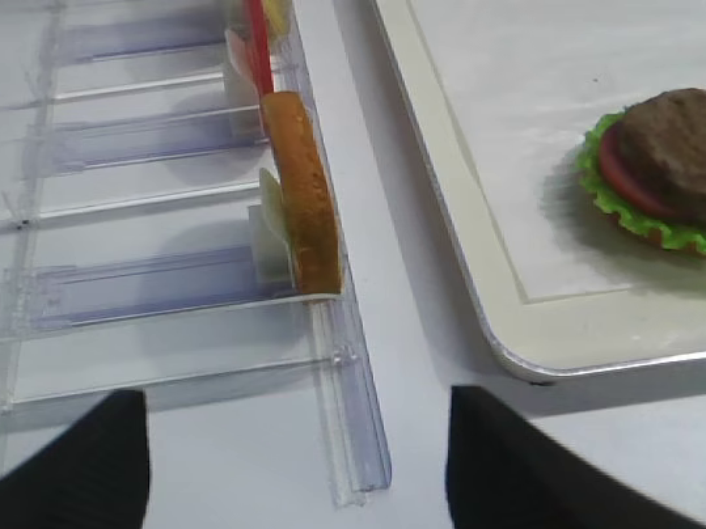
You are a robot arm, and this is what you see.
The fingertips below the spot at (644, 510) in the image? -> no
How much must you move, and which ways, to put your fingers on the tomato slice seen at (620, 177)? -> right: 0.164 m, up: 0.002 m and forward: 0.217 m
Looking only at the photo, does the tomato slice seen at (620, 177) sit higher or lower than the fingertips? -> higher
